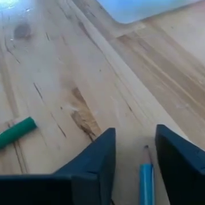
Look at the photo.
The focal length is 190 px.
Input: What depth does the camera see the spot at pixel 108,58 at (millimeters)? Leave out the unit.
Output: 145
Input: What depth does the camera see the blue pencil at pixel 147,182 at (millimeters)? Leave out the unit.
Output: 91
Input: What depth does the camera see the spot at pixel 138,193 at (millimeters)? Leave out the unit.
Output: 92
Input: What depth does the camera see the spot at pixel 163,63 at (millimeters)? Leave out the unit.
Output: 134
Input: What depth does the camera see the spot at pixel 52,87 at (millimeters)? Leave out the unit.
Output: 134
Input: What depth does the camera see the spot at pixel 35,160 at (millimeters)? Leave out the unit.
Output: 108
